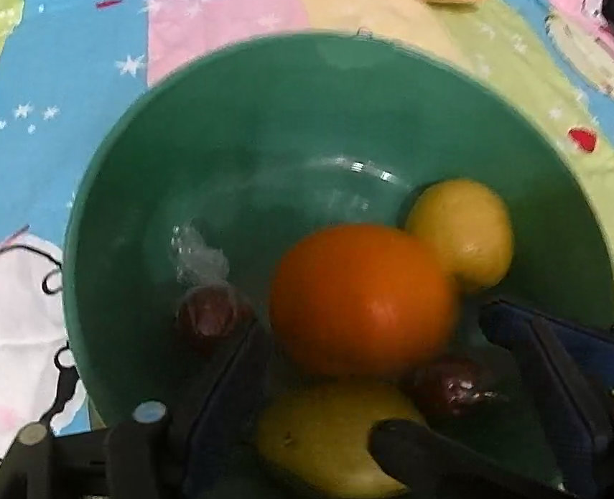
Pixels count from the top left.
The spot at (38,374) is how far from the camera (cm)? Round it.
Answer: 17 centimetres
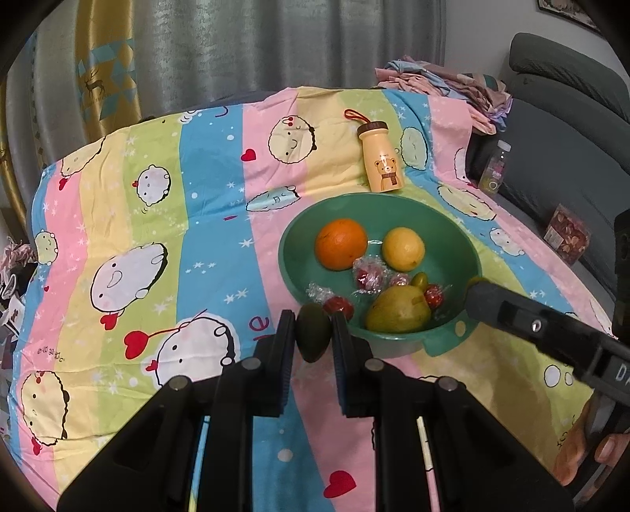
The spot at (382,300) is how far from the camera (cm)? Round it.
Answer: 22 centimetres
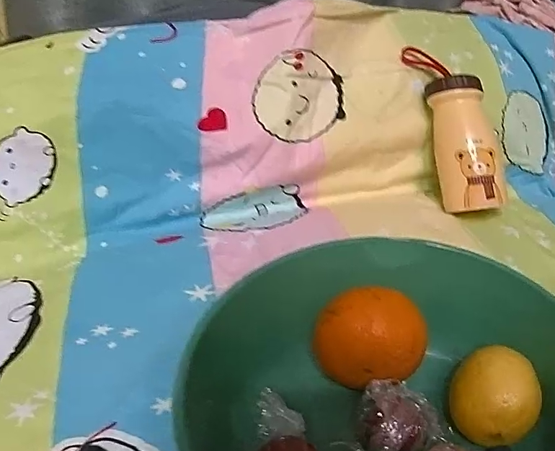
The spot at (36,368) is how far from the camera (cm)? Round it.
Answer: 27 centimetres
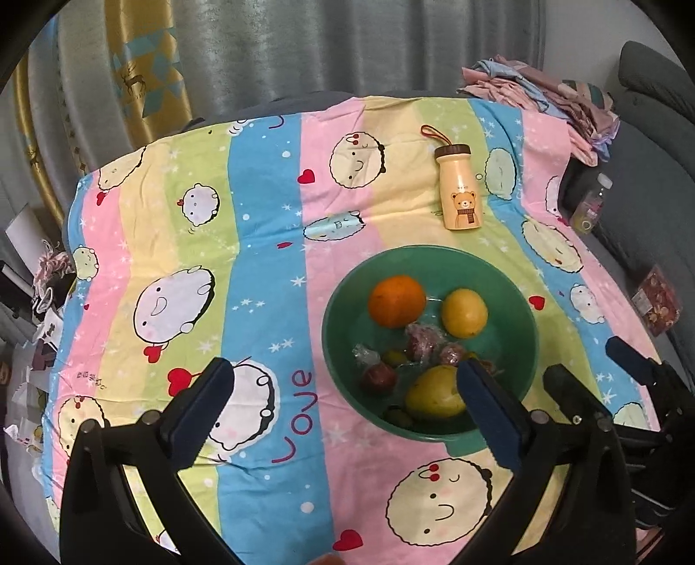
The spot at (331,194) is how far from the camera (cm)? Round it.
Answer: 41 centimetres
